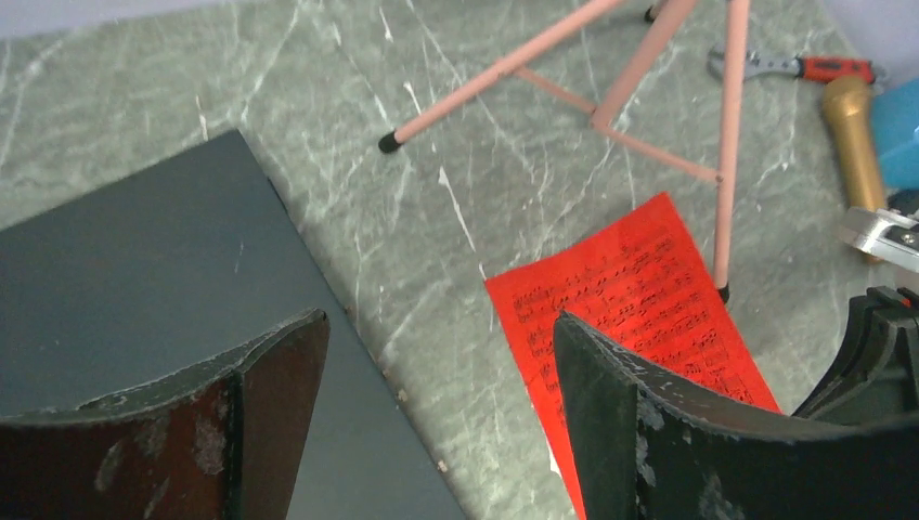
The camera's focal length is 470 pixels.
**Question:** Would a rightward sideways sweep of the gripper, in the camera's view, be the direction that could clip the slab @ (130, 282)?
(A) yes (B) no
**Answer:** B

**Question:** Which horizontal direction in the camera image points from the page @ (639, 293) toward the slab @ (130, 282): right or left?
(A) right (B) left
**Answer:** B

